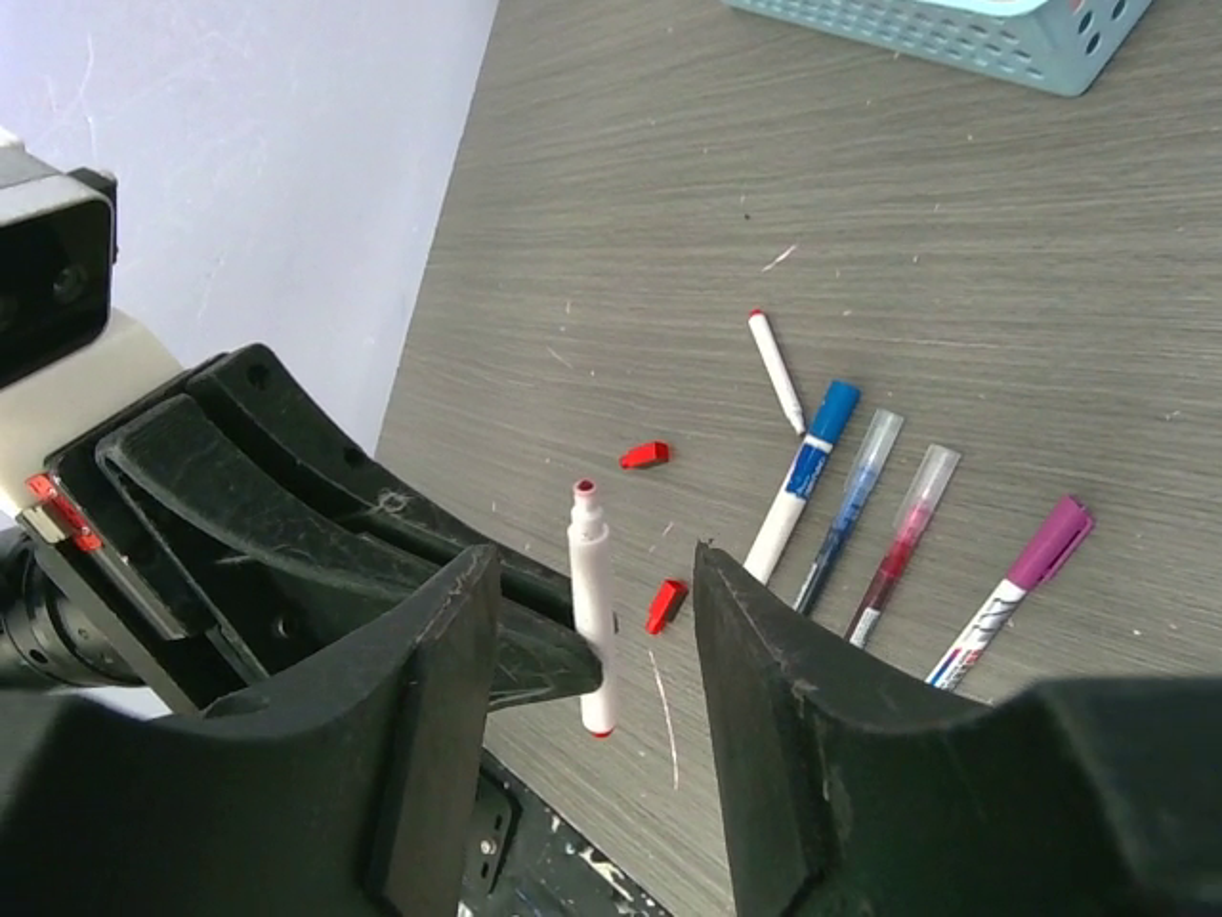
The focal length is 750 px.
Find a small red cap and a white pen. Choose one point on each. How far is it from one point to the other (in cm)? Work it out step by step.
Small red cap: at (669, 600), depth ≈ 43.7 cm
White pen: at (587, 533), depth ≈ 16.7 cm
Offset across the image ≈ 7.6 cm
Depth offset = 43.7 − 16.7 = 27.0 cm
Distance = √(offset across the image² + depth offset²) = √(7.6² + 27.0²) = 28.0 cm
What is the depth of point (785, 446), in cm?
41.3
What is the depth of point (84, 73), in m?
0.59
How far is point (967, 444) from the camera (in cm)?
34.3
